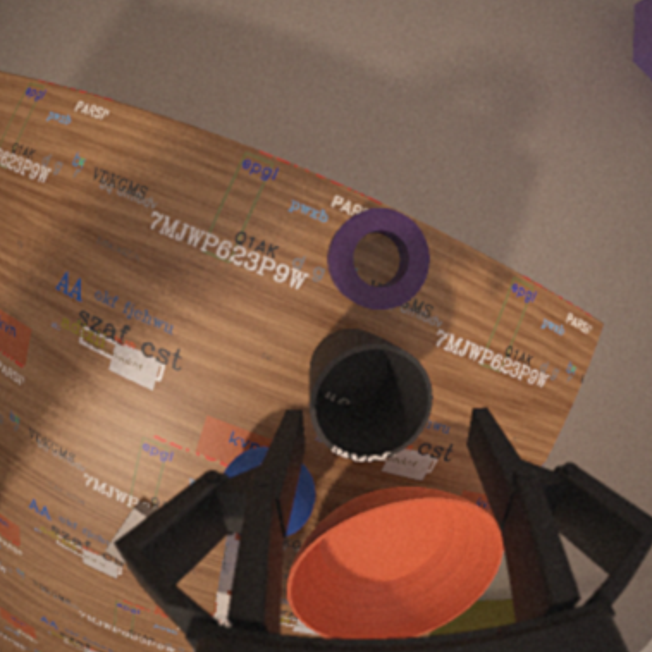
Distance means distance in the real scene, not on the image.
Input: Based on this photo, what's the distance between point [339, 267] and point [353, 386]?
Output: 7.4 cm
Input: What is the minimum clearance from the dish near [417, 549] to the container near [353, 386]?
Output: 4.0 cm
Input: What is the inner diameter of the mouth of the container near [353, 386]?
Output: 5.2 cm
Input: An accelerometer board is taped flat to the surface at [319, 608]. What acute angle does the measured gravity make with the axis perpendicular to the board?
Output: 67 degrees
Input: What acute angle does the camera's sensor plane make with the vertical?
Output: 80 degrees
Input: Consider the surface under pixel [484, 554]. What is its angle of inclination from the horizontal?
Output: 71 degrees
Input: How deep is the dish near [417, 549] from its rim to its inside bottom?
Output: 4.8 cm
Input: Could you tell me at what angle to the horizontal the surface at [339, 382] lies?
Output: 0 degrees
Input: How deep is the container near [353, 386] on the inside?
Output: 6.3 cm
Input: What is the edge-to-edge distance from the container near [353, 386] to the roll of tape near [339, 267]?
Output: 1.3 cm
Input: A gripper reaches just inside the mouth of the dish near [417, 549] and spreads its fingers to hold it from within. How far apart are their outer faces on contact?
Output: 14.3 cm
